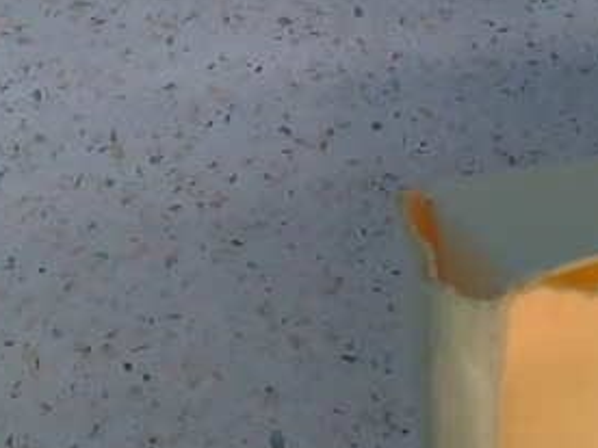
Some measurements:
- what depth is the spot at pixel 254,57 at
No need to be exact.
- 10 inches, roughly.
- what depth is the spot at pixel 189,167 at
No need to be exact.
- 9 inches, roughly.
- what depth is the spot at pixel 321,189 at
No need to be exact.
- 9 inches, roughly.
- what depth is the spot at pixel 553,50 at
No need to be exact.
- 10 inches, roughly.
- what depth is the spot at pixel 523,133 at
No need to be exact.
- 9 inches, roughly.
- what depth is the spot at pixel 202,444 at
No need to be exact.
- 8 inches, roughly.
